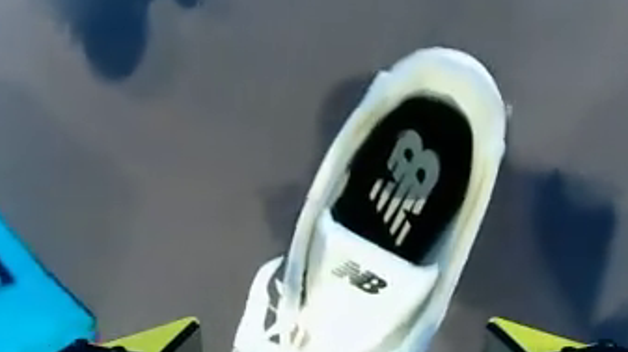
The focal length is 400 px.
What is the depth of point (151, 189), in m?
0.28
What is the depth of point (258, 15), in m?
0.26
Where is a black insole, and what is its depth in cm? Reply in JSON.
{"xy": [399, 200], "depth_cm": 21.3}
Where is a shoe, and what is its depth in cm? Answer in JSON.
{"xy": [345, 311], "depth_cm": 16.4}
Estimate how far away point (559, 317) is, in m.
0.24
